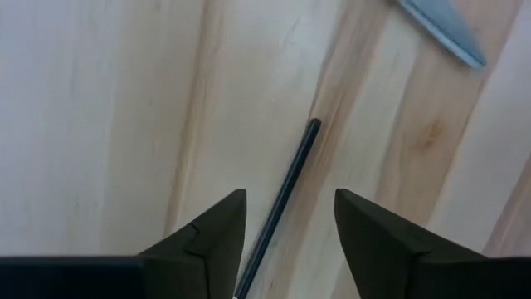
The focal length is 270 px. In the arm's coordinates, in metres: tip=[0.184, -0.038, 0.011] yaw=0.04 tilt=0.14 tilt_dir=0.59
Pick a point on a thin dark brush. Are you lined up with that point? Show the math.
Thin dark brush: pixel (286, 195)
Where the gripper would land: (283, 180)
Gap right in the image ≈ 0.002 m
Gap up in the image ≈ -0.008 m
Image right, in the arm's axes = (cos(yaw), sin(yaw)) = (cos(0.04), sin(0.04)) = (0.999, 0.040)
Image up, in the arm's axes = (-sin(yaw), cos(yaw)) = (-0.040, 0.999)
Move = gap right · image right + gap up · image up = 0.002 · (0.999, 0.040) + (-0.008) · (-0.040, 0.999) = (0.002, -0.008) m
New position = tip + move = (0.184, -0.038) + (0.002, -0.008) = (0.186, -0.046) m
Distance to move = √(0.002² + (-0.008)²) = 0.008 m
Lined up (within 0.02 m)? 0.008 < 0.02, so yes
